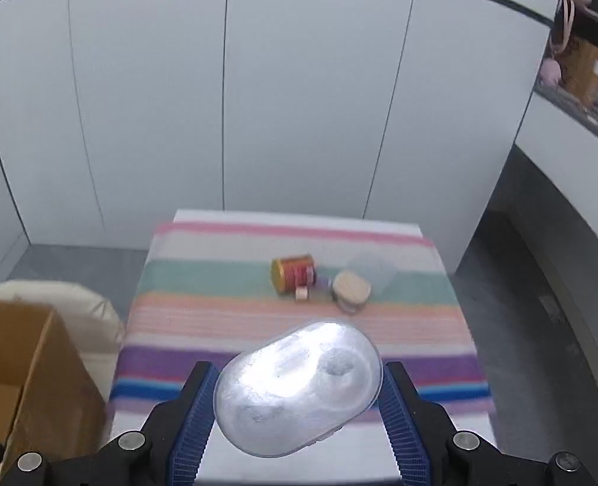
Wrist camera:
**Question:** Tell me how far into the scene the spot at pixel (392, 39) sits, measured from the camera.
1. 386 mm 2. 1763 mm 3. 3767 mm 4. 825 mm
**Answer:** 4. 825 mm

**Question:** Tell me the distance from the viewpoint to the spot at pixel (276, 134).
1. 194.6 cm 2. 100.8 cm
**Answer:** 2. 100.8 cm

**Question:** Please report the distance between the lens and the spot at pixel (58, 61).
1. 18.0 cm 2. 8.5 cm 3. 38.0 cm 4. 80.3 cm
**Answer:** 4. 80.3 cm

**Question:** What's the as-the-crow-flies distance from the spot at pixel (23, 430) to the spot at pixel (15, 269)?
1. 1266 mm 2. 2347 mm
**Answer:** 1. 1266 mm

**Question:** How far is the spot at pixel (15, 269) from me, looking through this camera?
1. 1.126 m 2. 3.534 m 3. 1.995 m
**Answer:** 1. 1.126 m

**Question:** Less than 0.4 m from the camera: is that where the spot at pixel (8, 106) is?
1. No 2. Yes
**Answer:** 1. No

